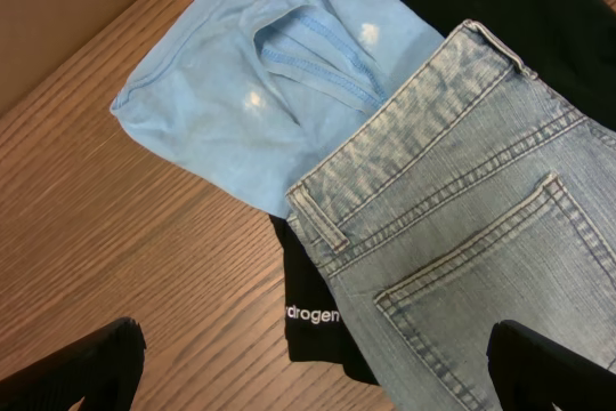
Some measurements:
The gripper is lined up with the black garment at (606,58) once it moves 19.5 cm to the right and 5.8 cm up.
